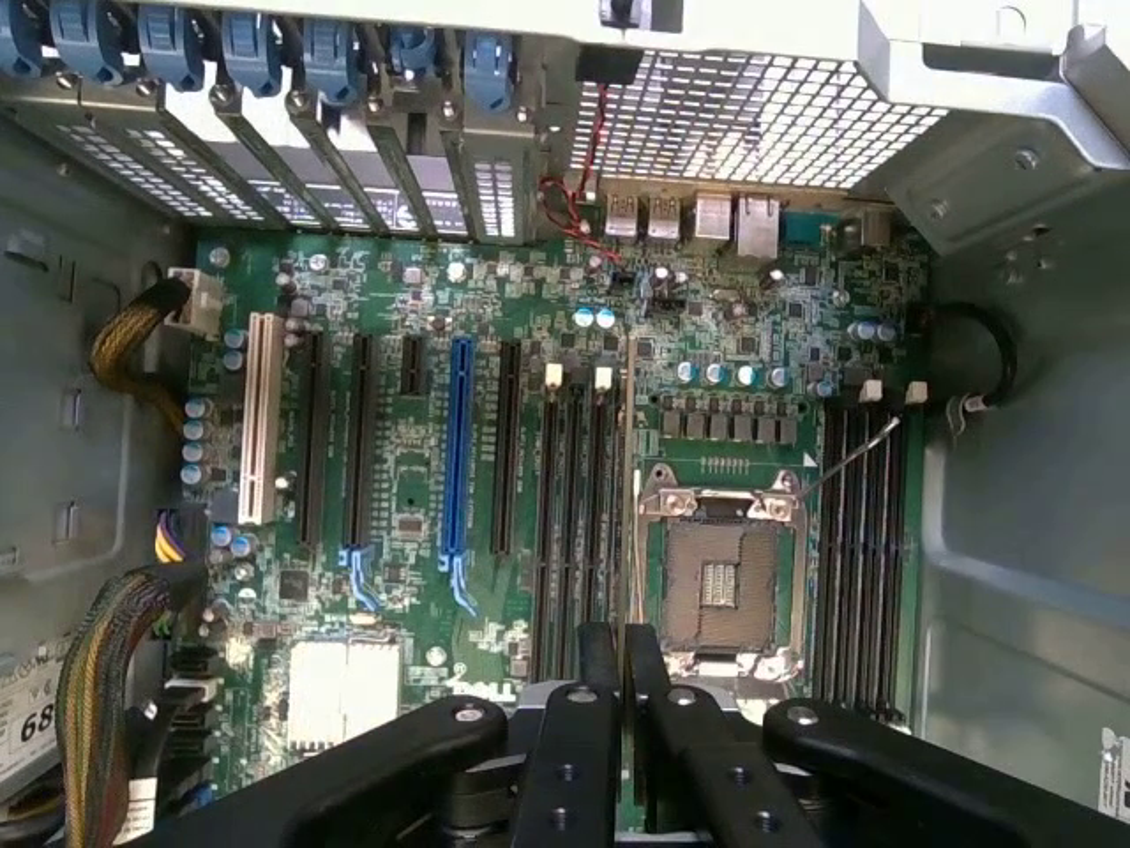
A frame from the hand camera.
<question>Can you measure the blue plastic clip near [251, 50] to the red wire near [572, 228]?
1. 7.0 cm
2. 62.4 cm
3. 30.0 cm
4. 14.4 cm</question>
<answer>4. 14.4 cm</answer>
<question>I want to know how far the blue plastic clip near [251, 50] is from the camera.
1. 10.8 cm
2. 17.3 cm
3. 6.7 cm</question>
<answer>2. 17.3 cm</answer>
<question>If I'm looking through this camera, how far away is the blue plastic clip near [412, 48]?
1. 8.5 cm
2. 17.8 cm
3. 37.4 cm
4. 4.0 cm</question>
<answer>2. 17.8 cm</answer>
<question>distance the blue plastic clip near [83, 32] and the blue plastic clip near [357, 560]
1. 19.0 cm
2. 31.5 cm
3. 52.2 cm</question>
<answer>1. 19.0 cm</answer>
